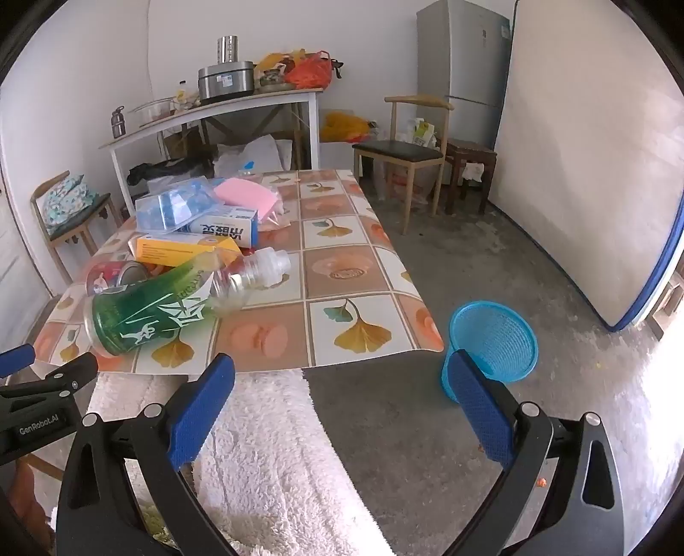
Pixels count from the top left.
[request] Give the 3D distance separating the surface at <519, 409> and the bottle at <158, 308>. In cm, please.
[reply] around 26.5 centimetres
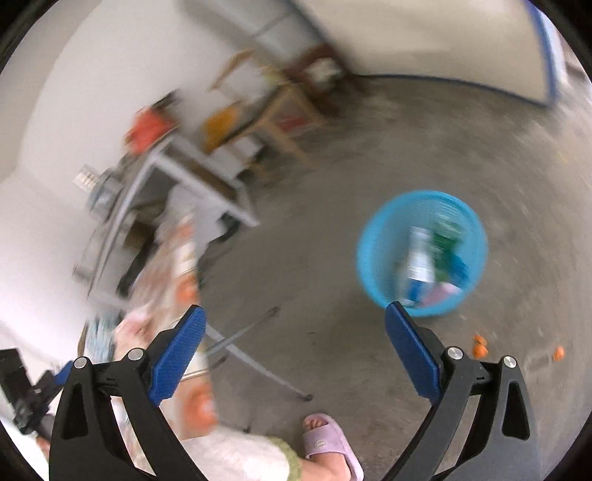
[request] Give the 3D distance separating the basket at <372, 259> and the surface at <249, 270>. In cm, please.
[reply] around 76.6 centimetres
